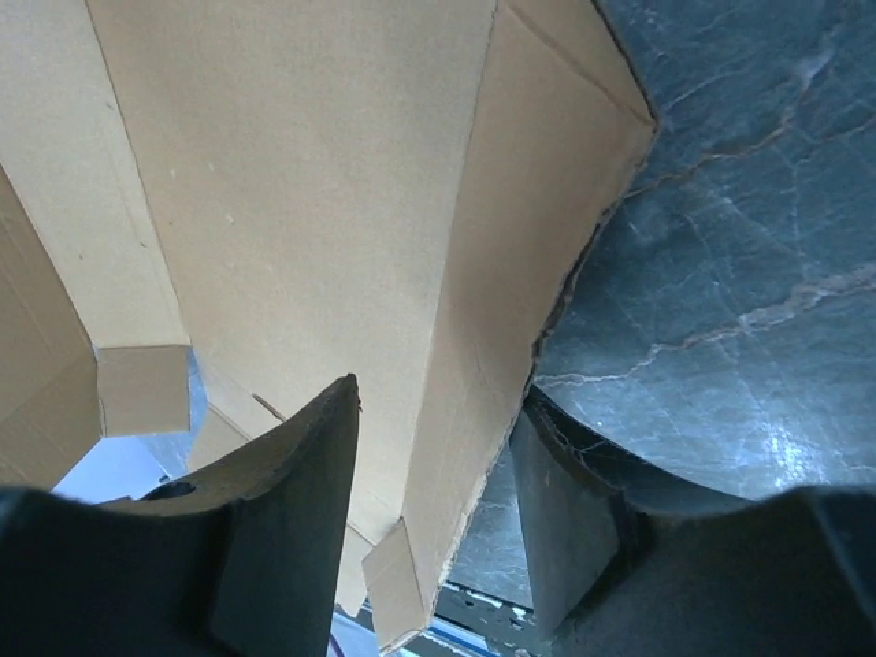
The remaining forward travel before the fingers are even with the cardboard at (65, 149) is 13 centimetres.
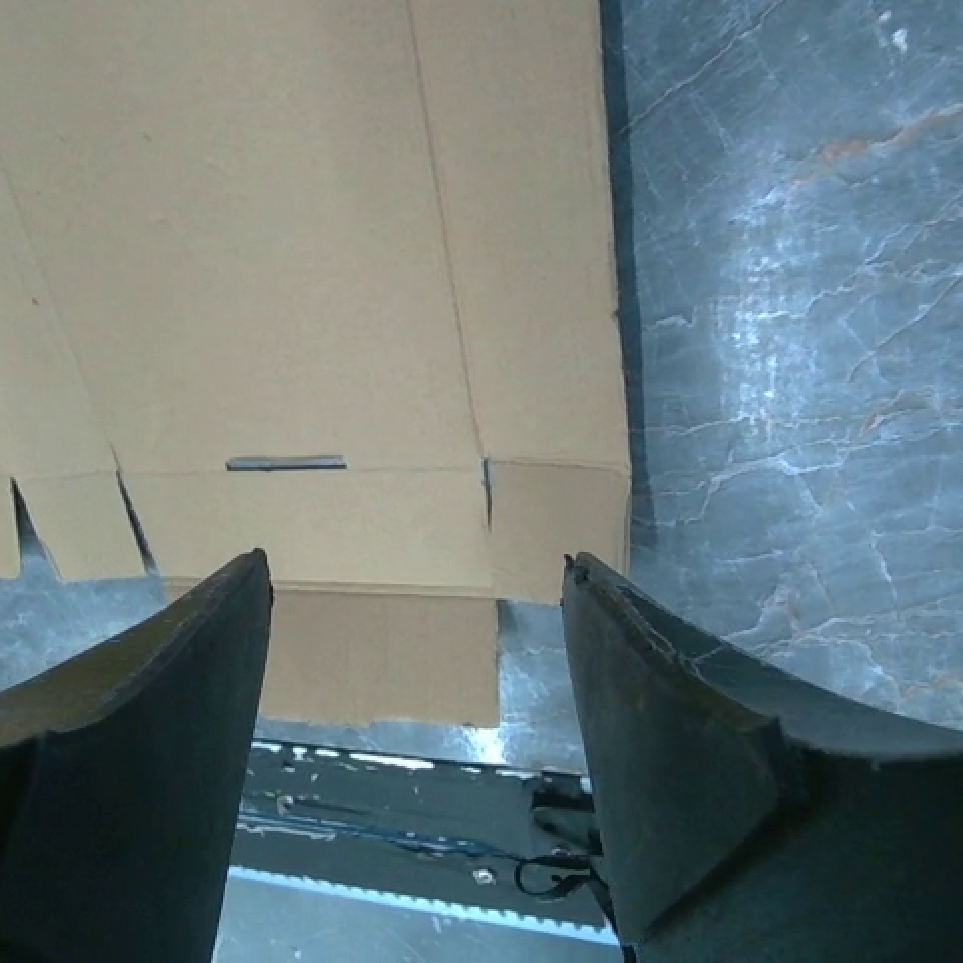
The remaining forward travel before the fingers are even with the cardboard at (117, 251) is 19 centimetres.
